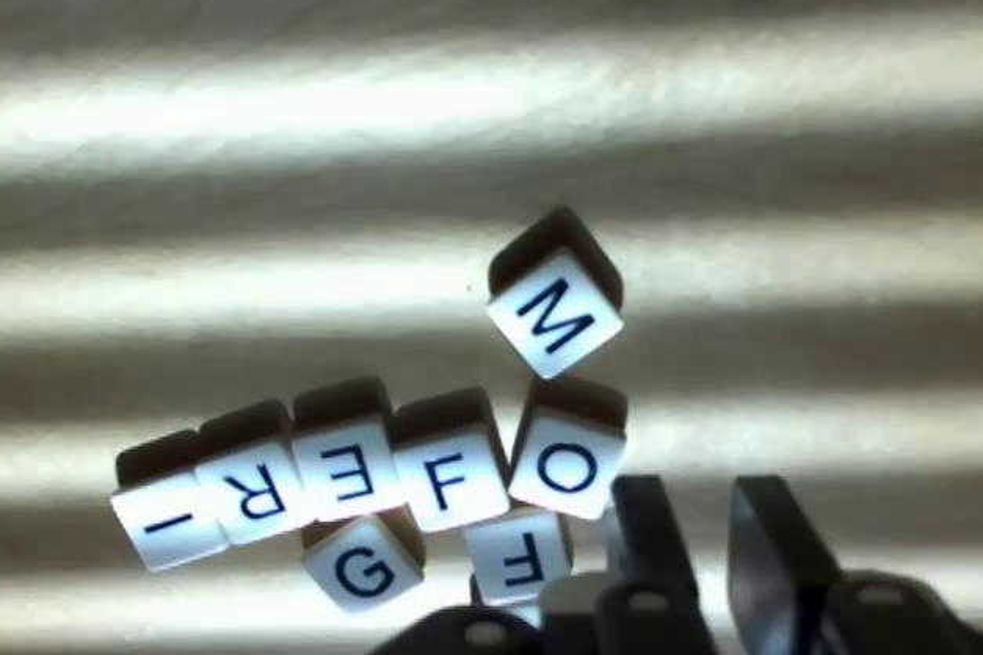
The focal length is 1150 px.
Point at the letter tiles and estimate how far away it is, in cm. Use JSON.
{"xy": [449, 480], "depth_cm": 22.0}
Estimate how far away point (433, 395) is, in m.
0.220
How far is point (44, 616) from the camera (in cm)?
24.2
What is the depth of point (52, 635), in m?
0.244
